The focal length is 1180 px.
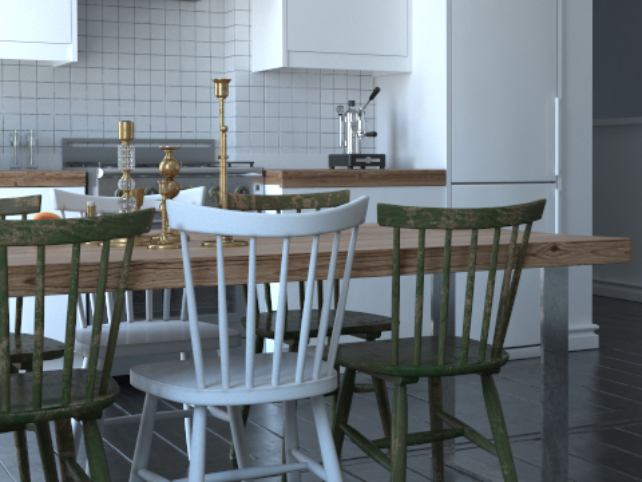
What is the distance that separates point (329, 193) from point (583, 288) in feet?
7.28

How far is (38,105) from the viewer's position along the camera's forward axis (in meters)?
5.31

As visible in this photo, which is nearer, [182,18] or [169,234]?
[169,234]

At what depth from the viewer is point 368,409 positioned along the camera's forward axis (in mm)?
4398

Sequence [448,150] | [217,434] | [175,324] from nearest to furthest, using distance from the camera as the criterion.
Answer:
[175,324]
[217,434]
[448,150]

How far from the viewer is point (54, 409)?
2.36m

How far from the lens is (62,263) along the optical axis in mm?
2413

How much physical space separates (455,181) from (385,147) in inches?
24.3

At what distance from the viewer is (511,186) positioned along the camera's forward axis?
5.32 m

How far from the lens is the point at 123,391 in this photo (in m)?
4.83

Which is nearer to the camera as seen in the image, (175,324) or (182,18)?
(175,324)

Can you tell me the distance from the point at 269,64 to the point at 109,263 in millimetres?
3023

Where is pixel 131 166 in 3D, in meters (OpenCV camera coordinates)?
(-0.46, -0.19, 2.97)

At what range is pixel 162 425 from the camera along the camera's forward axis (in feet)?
13.8

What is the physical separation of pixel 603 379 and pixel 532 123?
4.06 ft

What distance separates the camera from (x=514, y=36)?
5277 mm

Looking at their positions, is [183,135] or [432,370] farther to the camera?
[183,135]

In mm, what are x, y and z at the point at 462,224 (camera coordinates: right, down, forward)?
(323, -38, 2679)

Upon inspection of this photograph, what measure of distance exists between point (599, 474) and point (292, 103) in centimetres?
276

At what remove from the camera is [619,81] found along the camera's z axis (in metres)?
7.52

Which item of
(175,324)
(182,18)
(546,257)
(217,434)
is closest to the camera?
(546,257)

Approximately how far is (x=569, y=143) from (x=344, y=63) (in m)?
1.15

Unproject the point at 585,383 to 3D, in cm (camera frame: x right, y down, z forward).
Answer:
(109, 59, 479)
